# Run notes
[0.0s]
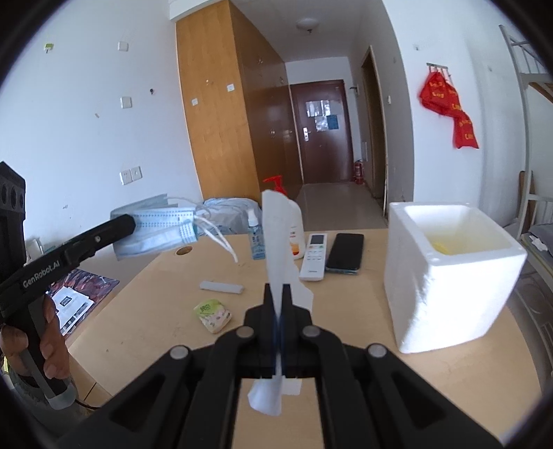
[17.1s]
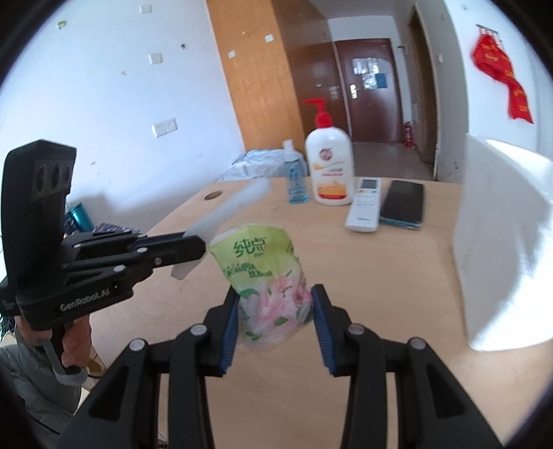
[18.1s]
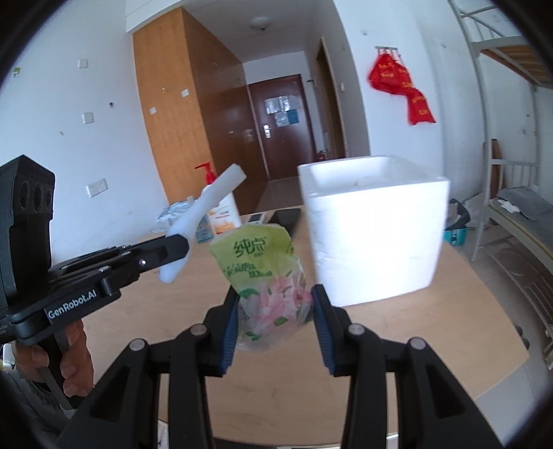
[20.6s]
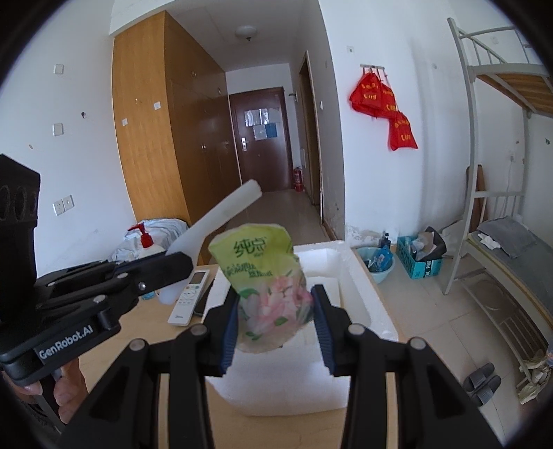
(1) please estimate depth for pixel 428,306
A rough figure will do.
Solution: around 110 centimetres
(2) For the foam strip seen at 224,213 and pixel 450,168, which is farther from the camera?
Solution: pixel 450,168
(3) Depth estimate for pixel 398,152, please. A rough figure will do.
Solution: around 139 centimetres
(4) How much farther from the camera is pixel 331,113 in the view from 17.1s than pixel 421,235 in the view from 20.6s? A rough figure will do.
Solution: 79 centimetres
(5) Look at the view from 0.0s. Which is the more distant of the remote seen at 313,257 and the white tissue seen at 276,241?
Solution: the remote
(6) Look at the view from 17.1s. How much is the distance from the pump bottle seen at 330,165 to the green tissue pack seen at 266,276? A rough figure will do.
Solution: around 29 centimetres
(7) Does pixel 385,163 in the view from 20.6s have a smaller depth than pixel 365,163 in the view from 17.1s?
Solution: yes
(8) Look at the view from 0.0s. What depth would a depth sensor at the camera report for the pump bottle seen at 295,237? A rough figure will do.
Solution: around 48 centimetres
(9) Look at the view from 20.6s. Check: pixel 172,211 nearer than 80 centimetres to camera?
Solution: no
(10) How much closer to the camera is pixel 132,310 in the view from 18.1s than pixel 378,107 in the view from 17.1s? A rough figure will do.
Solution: 273 centimetres
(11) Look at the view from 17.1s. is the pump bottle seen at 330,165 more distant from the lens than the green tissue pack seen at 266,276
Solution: yes
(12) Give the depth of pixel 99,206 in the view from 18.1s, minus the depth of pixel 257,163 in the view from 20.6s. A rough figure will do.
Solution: -292 centimetres
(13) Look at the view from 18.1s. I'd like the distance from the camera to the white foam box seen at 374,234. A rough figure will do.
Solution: around 21 centimetres
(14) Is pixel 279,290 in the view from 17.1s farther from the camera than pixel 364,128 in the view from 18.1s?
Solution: no
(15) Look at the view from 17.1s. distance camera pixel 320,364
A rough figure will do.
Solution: around 16 centimetres
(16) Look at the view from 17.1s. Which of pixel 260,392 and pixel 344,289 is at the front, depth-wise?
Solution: pixel 260,392
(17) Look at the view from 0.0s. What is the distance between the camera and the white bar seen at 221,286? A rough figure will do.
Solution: around 44 centimetres
